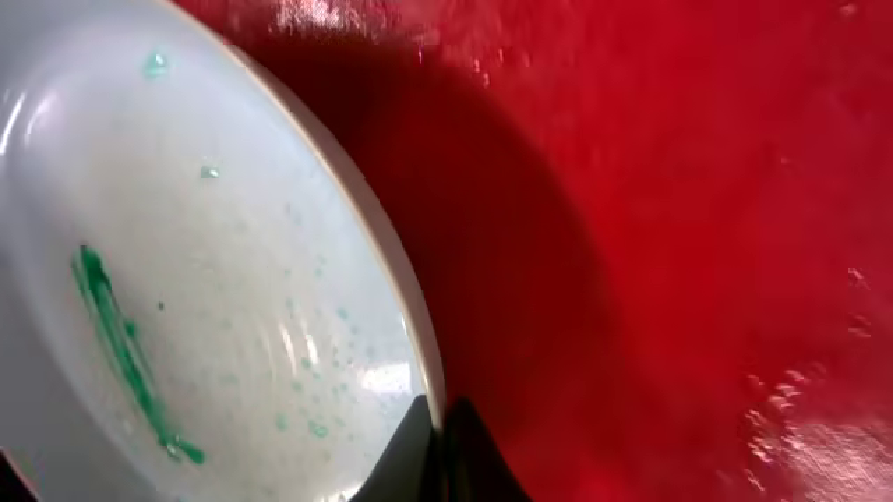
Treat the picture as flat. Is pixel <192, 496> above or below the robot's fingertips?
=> below
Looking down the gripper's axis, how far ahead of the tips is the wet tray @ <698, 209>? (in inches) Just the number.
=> 0.6
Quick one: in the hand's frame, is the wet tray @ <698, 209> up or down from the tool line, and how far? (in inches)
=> 1.6 up
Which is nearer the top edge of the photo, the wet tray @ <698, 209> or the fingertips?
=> the wet tray @ <698, 209>
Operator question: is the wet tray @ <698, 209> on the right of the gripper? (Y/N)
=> Y
